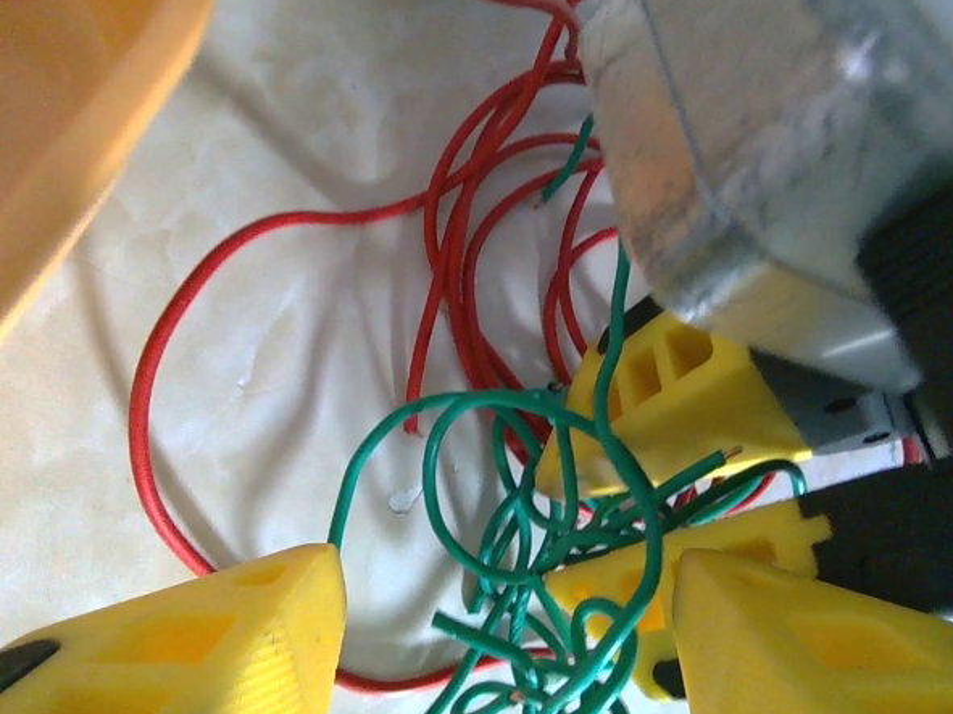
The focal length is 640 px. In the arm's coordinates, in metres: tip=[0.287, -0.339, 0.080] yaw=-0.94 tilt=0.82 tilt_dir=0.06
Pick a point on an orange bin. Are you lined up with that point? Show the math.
Orange bin: at (94, 57)
Going straight down, the gripper lands at: (372, 543)
Offset right in the image: about -0.067 m
Offset up in the image: about 0.098 m
Image right, in the arm's axes = (cos(yaw), sin(yaw)) = (cos(-0.94), sin(-0.94)) = (0.590, -0.808)
Image up, in the arm's axes = (-sin(yaw), cos(yaw)) = (0.808, 0.590)
Move = offset right * image right + offset up * image up = -0.067 * (0.590, -0.808) + 0.098 * (0.808, 0.590) = (0.040, 0.112) m
New position = tip + move = (0.287, -0.339) + (0.040, 0.112) = (0.327, -0.227) m
Length of the move = sqrt(0.040^2 + 0.112^2) = 0.119 m
Lined up (within 0.02 m)? 0.119 >= 0.02, so no
